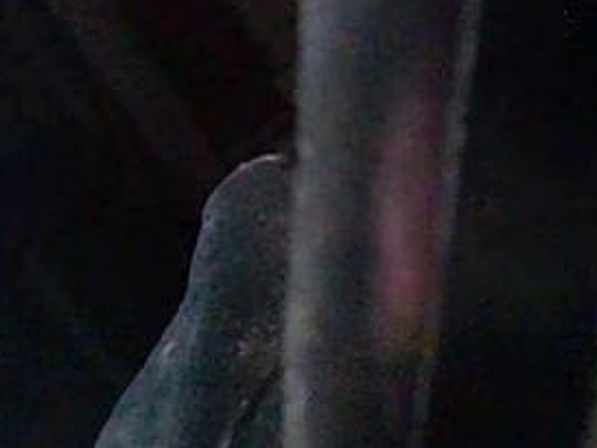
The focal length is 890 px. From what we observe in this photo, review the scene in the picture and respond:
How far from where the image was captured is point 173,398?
0.064 meters

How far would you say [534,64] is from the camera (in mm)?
53

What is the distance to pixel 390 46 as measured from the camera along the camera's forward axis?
0.183 feet

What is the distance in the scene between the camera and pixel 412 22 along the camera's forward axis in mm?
54

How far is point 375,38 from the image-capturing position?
0.184 ft
